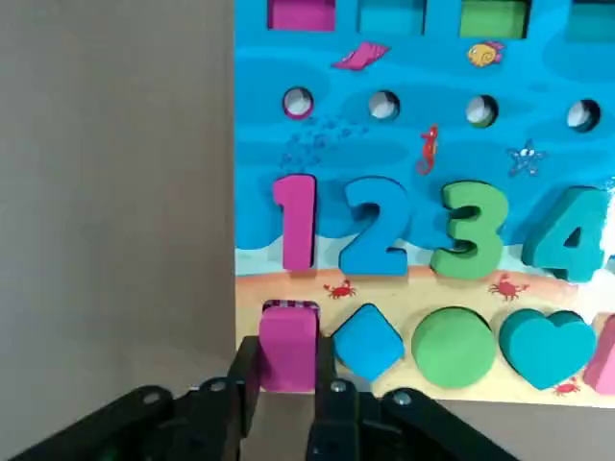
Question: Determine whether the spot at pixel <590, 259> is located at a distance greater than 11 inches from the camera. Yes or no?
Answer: no

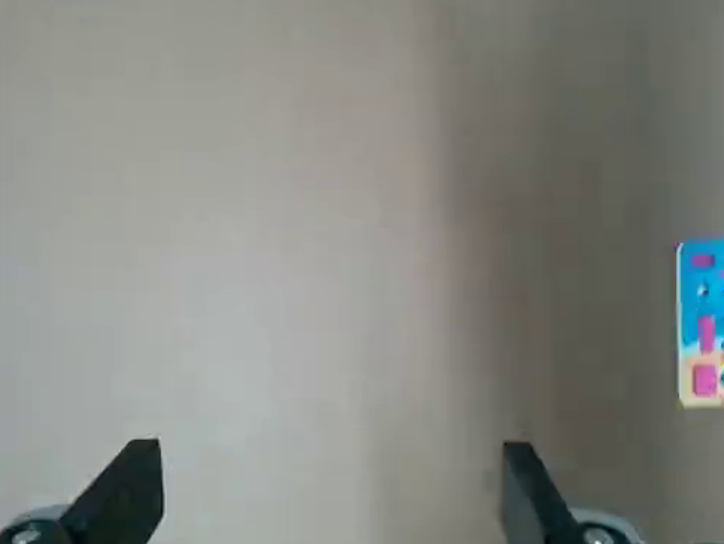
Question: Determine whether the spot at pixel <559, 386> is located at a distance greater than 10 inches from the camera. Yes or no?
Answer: yes

